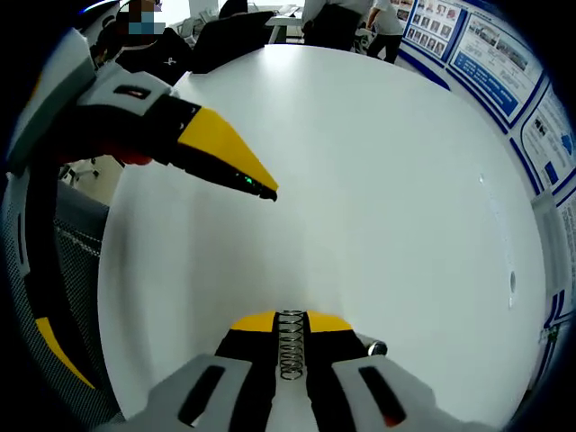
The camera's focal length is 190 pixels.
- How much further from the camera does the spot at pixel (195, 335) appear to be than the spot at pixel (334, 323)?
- About 2.6 centimetres further away.
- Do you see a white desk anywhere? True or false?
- true
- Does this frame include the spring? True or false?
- true
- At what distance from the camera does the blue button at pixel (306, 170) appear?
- I'd need a view that shows the blue button, and this one doesn't.
